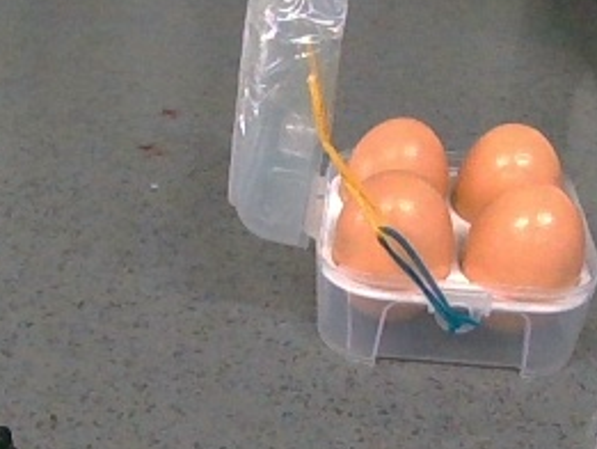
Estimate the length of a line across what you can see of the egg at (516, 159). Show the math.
Physical span ~ 4.0 cm
Endpoints: (456, 187), (552, 144)
Span in the image = sqrt((552 - 456)**2 + (187 - 144)**2) = 105 px
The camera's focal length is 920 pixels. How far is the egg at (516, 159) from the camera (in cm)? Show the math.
Depth = focal length * physical span / span in the image = 920 * 4.0 / 105 = 35.0 cm
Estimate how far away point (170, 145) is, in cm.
47.0
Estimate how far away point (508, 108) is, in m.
0.534
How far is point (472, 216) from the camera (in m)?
0.349
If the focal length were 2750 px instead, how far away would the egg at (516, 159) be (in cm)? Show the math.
Depth = focal length * physical span / span in the image = 2750 * 4.0 / 105 = 104.8 cm
